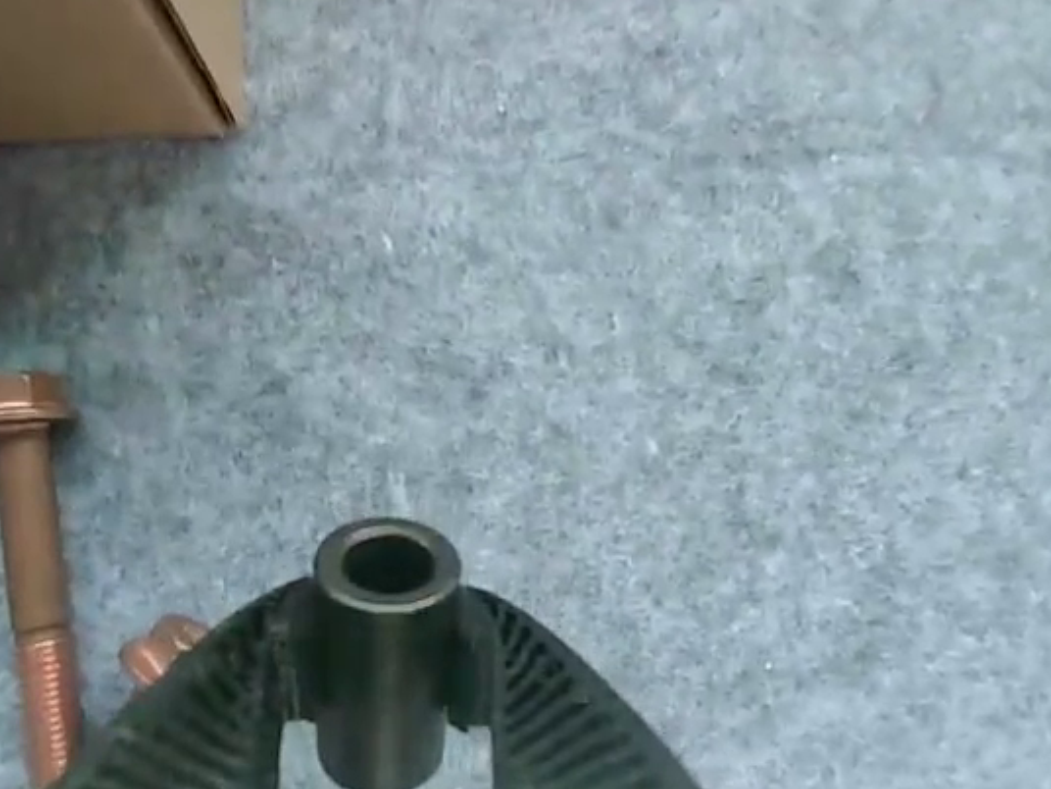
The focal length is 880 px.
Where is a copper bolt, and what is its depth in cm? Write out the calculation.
Position in the image: (14, 409)
Opposite edges: (5, 374), (80, 728)
Size in pixels = √((80 - 5)² + (728 - 374)²) = 362 px
Physical size ≈ 6.3 cm
Distance = focal length · physical size / size in pixels = 880 · 6.3 / 362 = 15.3 cm
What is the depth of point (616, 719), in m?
0.098
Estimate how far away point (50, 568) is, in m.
0.156
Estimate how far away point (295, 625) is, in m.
0.114
